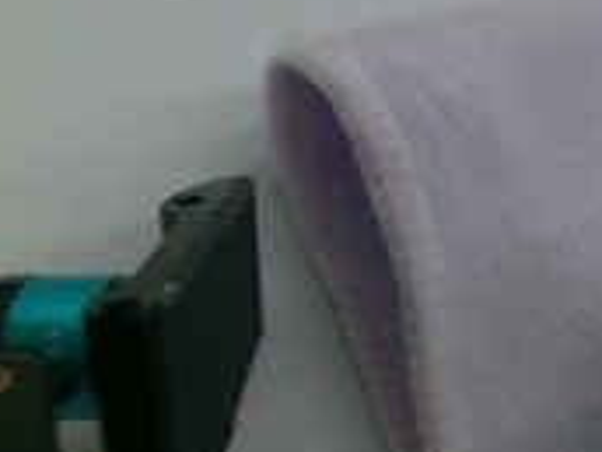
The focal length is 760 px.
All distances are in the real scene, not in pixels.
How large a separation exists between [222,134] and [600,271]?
62mm

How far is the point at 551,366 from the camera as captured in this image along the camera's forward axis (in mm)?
100

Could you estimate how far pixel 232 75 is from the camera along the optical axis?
13.0 cm

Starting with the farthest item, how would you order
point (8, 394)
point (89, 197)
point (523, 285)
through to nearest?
point (89, 197) → point (523, 285) → point (8, 394)

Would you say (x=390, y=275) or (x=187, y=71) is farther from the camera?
(x=187, y=71)

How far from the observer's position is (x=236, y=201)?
0.09 meters

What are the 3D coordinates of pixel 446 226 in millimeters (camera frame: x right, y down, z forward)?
(19, 0, 97)

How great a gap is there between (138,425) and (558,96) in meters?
0.09

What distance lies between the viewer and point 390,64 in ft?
0.31

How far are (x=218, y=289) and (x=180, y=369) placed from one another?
0.039 ft

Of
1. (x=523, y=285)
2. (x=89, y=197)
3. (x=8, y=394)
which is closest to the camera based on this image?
(x=8, y=394)

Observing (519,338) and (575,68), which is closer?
(519,338)

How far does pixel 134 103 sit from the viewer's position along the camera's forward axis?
0.12 metres

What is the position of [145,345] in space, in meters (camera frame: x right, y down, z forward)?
(-0.013, 0.010, 0.068)

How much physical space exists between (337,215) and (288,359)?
0.02 m

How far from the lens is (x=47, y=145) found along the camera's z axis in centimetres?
11.9

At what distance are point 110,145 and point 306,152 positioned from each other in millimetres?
38

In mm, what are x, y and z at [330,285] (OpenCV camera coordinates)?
(5, 9, 111)

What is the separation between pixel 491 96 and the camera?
0.12 m

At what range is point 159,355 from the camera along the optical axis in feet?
0.23

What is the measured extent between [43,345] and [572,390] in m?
0.07

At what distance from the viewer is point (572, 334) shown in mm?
96

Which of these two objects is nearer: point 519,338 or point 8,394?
point 8,394
